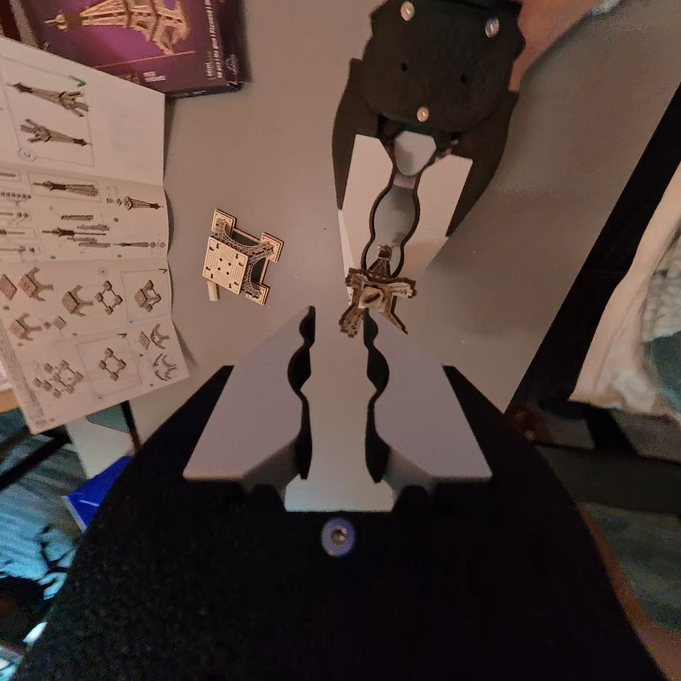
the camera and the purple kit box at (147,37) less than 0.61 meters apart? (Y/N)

Y

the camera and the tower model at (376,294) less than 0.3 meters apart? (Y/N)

Y

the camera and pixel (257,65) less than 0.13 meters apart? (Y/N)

N

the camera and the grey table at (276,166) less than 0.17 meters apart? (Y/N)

N

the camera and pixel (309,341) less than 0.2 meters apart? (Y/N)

Y

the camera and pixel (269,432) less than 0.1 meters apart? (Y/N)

Y

